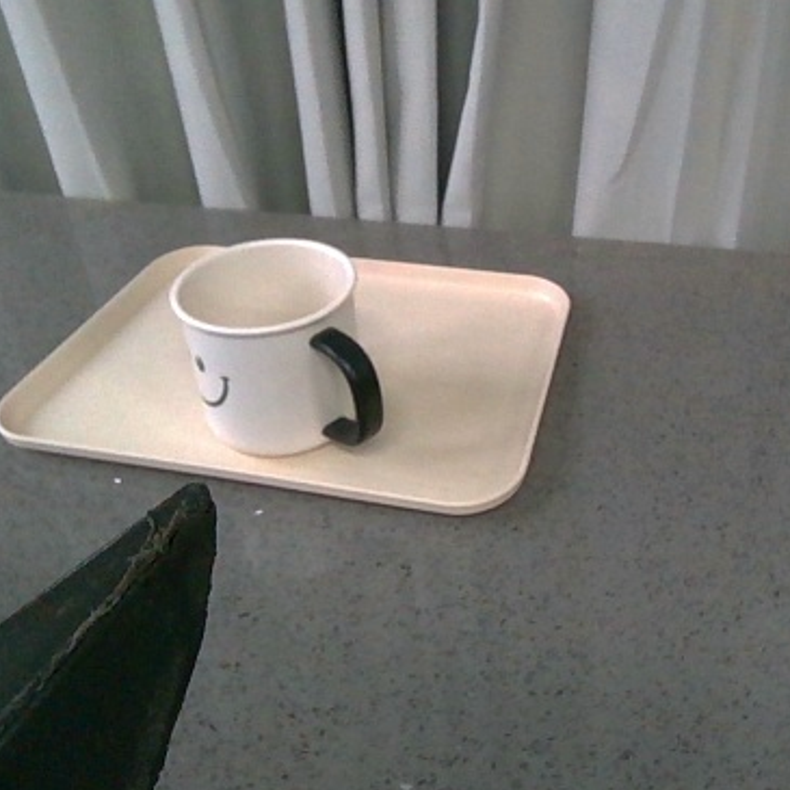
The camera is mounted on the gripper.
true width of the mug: 0.08 m
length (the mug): 0.12 m
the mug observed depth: 0.43 m
